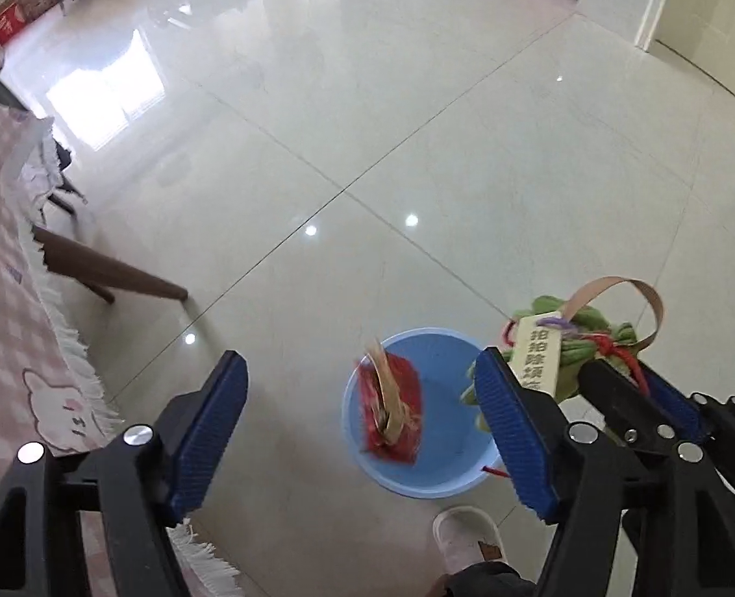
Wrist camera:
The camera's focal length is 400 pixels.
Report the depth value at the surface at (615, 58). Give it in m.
1.232
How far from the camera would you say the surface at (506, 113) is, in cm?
110.0
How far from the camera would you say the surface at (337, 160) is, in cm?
105.2
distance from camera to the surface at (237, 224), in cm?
98.9
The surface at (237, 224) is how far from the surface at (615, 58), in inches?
64.2
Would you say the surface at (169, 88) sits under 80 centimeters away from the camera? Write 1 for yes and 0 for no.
0
